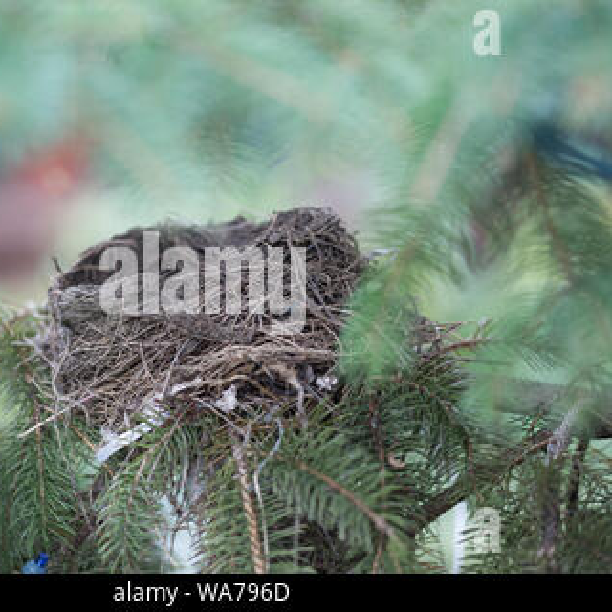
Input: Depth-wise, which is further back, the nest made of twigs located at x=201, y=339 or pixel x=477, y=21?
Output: nest made of twigs located at x=201, y=339
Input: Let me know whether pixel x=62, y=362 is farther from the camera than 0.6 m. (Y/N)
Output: N
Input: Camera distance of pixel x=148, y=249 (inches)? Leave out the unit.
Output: 20.9
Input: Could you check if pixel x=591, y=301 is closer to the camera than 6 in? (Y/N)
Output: N
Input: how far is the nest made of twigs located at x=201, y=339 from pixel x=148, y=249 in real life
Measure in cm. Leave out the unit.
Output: 11.6
